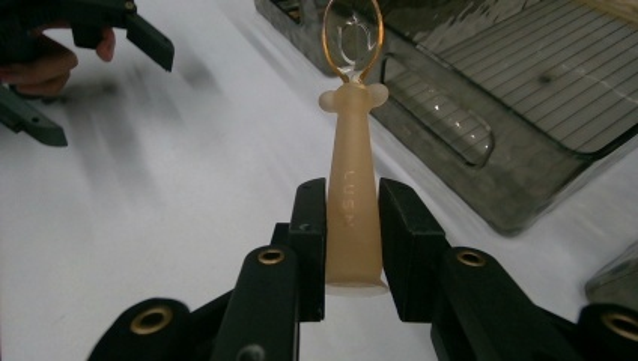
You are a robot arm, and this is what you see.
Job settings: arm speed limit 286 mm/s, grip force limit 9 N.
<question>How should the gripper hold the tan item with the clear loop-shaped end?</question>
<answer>Hold it gently but steadily by its wide handle, keeping the jaws off the clear end.</answer>
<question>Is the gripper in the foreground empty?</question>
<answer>No, it isn't.</answer>
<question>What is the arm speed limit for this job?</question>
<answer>286 mm/s</answer>
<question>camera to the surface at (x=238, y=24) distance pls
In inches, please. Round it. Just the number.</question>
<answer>13</answer>
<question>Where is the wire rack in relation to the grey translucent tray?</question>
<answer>The wire rack is in the grey translucent tray.</answer>
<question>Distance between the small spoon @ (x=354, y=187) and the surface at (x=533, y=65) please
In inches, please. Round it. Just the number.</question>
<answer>10</answer>
